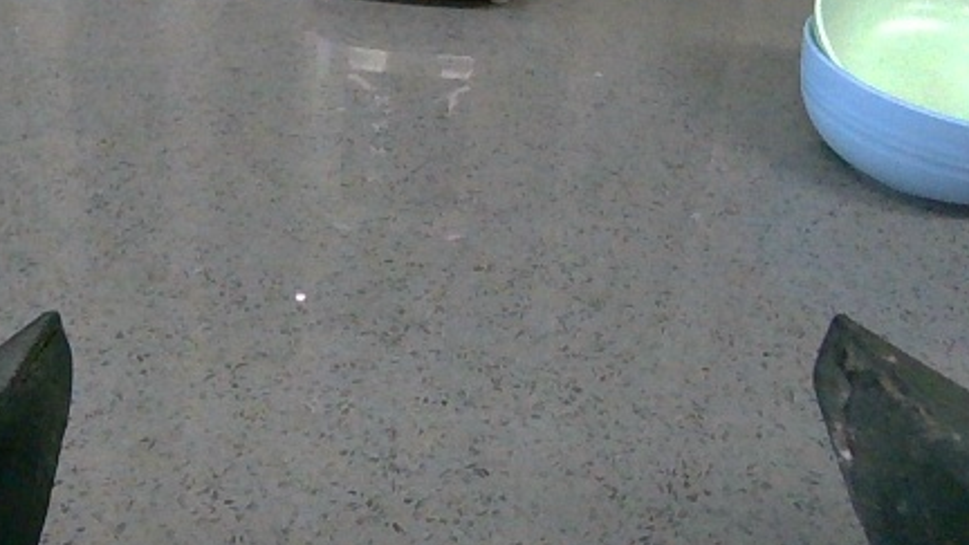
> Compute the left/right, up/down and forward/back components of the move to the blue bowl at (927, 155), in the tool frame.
23.3 centimetres right, then 11.5 centimetres down, then 24.5 centimetres forward
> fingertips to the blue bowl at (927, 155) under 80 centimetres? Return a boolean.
true
